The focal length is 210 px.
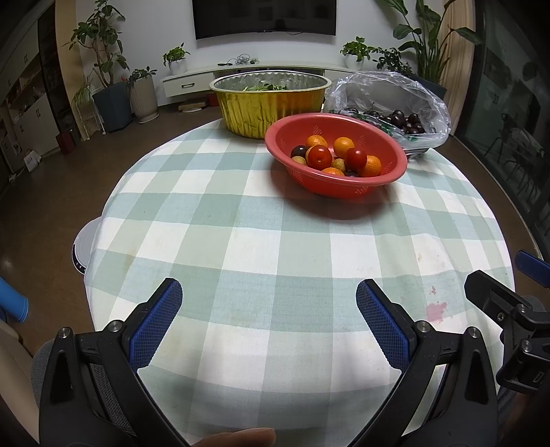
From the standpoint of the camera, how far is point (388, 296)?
0.172 m

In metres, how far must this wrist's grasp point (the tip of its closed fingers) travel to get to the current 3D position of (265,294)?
0.060

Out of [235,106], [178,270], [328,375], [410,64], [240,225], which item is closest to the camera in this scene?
[328,375]

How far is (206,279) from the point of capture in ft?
0.626

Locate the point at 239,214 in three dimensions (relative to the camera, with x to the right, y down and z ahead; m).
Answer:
(-0.034, -0.007, 0.247)

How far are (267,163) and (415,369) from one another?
307 millimetres

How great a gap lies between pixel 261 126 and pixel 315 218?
20.4cm

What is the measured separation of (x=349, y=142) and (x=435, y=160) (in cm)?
24.3

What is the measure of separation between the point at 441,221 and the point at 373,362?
223 mm

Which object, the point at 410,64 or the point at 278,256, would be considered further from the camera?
the point at 410,64

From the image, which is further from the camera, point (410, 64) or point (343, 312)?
point (410, 64)

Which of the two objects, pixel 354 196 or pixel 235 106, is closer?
pixel 354 196

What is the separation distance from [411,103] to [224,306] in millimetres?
509

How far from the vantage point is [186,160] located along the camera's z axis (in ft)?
1.089

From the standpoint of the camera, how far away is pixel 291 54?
5.165ft

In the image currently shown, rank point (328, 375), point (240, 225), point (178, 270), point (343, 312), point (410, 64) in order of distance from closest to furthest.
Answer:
1. point (328, 375)
2. point (343, 312)
3. point (178, 270)
4. point (240, 225)
5. point (410, 64)

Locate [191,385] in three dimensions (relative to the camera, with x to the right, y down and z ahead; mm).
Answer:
(-62, 133, 124)

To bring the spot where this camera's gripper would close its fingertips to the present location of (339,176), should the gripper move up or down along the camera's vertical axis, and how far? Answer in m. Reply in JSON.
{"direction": "up", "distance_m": 0.079}

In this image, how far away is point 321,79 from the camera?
37.1 cm

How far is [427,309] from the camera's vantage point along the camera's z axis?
0.509ft

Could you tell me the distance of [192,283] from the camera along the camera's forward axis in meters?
0.188

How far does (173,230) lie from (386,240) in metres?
0.247

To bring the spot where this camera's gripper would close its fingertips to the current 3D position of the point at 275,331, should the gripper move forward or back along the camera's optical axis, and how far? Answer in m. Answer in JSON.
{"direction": "forward", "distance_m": 0.028}

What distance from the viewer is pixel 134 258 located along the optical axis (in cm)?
20.5

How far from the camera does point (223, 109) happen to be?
0.359 meters

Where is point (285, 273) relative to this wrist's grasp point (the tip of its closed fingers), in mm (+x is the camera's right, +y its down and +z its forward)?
(16, 15, 65)

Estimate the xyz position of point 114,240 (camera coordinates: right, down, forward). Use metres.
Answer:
(-0.200, 0.025, 0.222)
